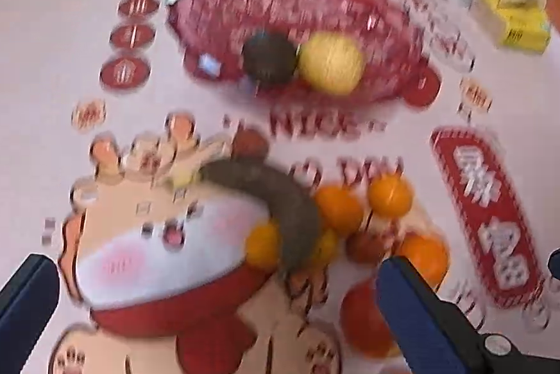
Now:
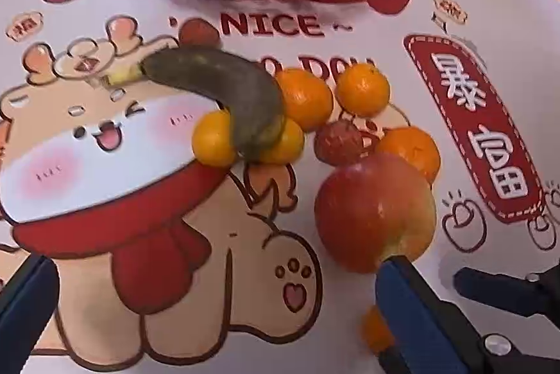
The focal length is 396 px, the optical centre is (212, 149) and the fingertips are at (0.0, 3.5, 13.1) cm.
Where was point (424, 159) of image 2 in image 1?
[436, 262]
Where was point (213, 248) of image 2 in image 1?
[258, 335]
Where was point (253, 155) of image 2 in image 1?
[294, 264]
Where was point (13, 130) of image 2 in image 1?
[86, 223]
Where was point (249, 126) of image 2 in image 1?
[293, 246]
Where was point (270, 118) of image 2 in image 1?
[311, 240]
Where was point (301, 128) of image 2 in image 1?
[335, 234]
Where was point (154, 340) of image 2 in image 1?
out of view
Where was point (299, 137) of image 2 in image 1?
[333, 242]
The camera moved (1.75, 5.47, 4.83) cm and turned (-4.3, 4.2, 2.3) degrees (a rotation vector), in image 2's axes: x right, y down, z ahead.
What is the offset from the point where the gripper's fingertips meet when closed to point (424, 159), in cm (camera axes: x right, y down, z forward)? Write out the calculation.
In image 1: (436, 262)
Lens distortion: too large to triangulate
Depth ≈ 22.5 cm
Right of the camera ≈ 13.4 cm
Down from the camera ≈ 0.6 cm
Offset = (right, down, depth) - fingertips = (13.4, 0.6, 22.5) - (0.0, 3.5, 13.1) = (13.4, -2.9, 9.4) cm
If I closed now, would that point be between the fingertips? no
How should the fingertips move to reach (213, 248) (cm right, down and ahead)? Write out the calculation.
In image 1: (258, 335)
Lens distortion: too large to triangulate
Depth ≈ 22.1 cm
Right of the camera ≈ 0.0 cm
Down from the camera ≈ 5.7 cm
Offset = (right, down, depth) - fingertips = (0.0, 5.7, 22.1) - (0.0, 3.5, 13.1) = (0.0, 2.2, 9.0) cm
If I closed now, would that point be between the fingertips? no
